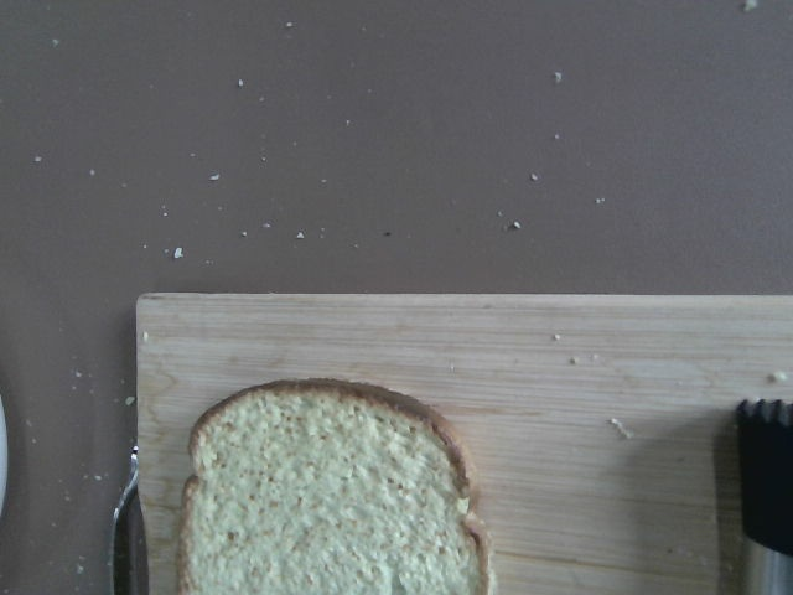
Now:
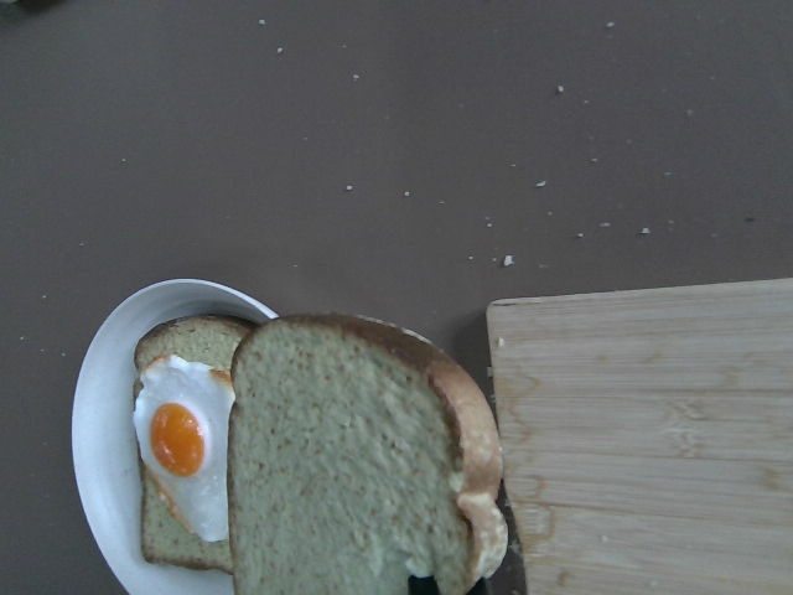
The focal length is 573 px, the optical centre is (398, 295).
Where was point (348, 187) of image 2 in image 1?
[37, 159]
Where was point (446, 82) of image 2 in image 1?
[140, 60]
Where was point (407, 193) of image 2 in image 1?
[92, 172]
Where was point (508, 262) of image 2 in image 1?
[178, 254]
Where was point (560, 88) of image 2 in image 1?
[240, 82]
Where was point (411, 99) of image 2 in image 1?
[106, 74]
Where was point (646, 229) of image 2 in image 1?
[301, 234]
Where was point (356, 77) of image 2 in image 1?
[57, 43]
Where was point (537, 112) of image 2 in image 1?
[218, 103]
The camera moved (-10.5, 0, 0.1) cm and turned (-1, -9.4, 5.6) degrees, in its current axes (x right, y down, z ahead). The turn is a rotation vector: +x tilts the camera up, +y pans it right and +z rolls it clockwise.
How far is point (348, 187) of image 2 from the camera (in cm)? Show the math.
Same point in image 1: (37, 159)
Lens distortion: small
Without the rotation = (37, 159) rotated by (1, 9.4, -5.6) degrees = (145, 189)
Parallax in x = 145 - 348 = -203 px
Pixels from centre = 145 - 398 = -253 px
Depth = (focal length · move right - pixels from centre · move ahead) / parallax = (573 · (-10.5) - (-253) · 0.1) / (-203) = (-6016.5 - (-25.3)) / (-203) = -5991.2 / (-203) = 29.5 cm
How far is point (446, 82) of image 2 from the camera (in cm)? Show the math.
Same point in image 1: (140, 60)
Lens distortion: small
Without the rotation = (140, 60) rotated by (1, 9.4, -5.6) degrees = (224, 83)
Parallax in x = 224 - 446 = -222 px
Pixels from centre = 224 - 398 = -174 px
Depth = (focal length · move right - pixels from centre · move ahead) / parallax = (573 · (-10.5) - (-174) · 0.1) / (-222) = (-6016.5 - (-17.4)) / (-222) = -5999.1 / (-222) = 27.0 cm
